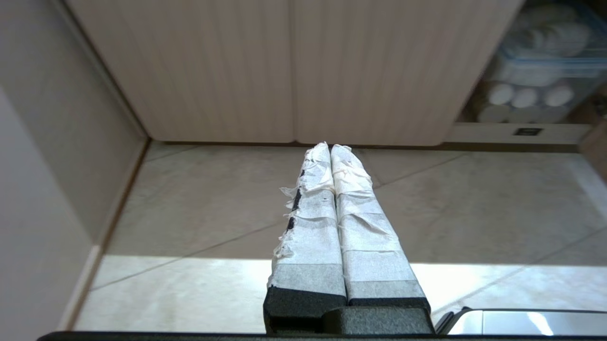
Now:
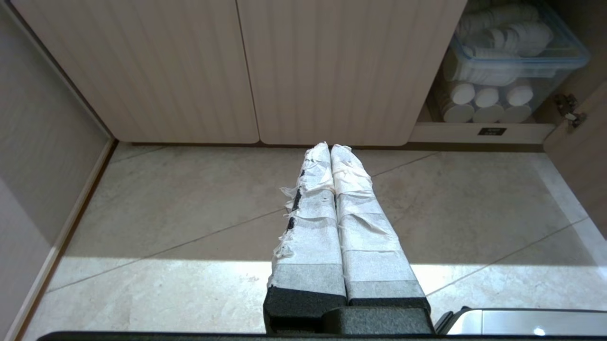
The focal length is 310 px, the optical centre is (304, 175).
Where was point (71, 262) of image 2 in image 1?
[113, 260]
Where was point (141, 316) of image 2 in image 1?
[186, 315]
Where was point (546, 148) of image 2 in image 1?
[582, 149]
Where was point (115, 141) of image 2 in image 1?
[149, 140]
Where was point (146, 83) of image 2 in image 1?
[190, 82]
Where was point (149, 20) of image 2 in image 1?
[201, 20]
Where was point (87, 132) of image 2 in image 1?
[125, 131]
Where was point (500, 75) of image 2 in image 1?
[541, 75]
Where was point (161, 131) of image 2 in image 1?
[197, 130]
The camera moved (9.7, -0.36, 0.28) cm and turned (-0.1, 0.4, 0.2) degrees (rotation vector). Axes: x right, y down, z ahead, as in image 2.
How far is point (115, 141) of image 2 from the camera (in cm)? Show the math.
Match in image 1: (149, 140)
Lens distortion: small
With the camera's turn undone = (149, 140) rotated by (0.1, -0.4, -0.2) degrees = (146, 140)
Disparity in x = 146 - 115 = 31 px
Pixels from centre = 146 - 304 = -158 px
Depth = (focal length * move right - pixels from centre * move ahead) / disparity = (310 * 9.7 - (-158) * 0.28) / 31 = (3007 - (-44.24)) / 31 = 3051.24 / 31 = 98.4 cm
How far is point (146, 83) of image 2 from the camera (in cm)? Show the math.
Match in image 1: (190, 82)
Lens distortion: small
With the camera's turn undone = (190, 82) rotated by (0.1, -0.4, -0.2) degrees = (187, 82)
Disparity in x = 187 - 146 = 41 px
Pixels from centre = 187 - 304 = -117 px
Depth = (focal length * move right - pixels from centre * move ahead) / disparity = (310 * 9.7 - (-117) * 0.28) / 41 = (3007 - (-32.76)) / 41 = 3039.76 / 41 = 74.1 cm
